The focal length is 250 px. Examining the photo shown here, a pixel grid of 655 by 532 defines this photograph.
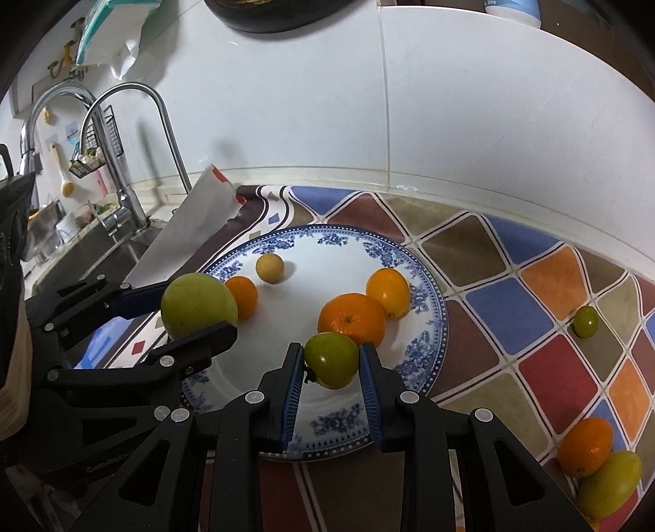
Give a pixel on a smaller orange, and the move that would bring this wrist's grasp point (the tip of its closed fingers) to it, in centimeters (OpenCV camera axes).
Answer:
(388, 291), offset (3.7, -2.9, 3.9)

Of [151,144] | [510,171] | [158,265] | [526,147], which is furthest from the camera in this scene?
[151,144]

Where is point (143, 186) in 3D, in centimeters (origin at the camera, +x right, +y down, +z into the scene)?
(-47.0, -23.9, 47.1)

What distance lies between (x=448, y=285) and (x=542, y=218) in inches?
5.25

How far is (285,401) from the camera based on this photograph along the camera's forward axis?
0.078m

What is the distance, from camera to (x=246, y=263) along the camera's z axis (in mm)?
237

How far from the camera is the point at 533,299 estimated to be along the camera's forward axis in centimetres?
17.5

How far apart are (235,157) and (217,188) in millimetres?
68

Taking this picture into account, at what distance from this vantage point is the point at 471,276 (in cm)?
20.5

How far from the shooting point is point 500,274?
0.201 metres

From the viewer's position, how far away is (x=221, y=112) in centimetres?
26.8

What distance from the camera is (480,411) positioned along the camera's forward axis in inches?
2.51

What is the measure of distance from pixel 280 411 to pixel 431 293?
0.146 meters

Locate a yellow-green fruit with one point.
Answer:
(610, 482)

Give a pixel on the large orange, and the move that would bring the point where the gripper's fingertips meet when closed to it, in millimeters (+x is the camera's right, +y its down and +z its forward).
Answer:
[351,319], offset (11, -14, 15)

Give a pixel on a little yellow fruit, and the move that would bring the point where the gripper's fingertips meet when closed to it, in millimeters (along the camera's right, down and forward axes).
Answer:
(269, 267), offset (-54, -48, 83)

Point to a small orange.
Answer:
(242, 296)

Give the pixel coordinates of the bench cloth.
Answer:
(556, 373)

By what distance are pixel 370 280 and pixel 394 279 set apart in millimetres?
17

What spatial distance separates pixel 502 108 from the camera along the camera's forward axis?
0.144 metres

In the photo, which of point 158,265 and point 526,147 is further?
point 158,265

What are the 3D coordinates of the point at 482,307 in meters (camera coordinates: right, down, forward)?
(0.124, 0.021, 0.179)

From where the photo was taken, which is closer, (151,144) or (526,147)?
(526,147)
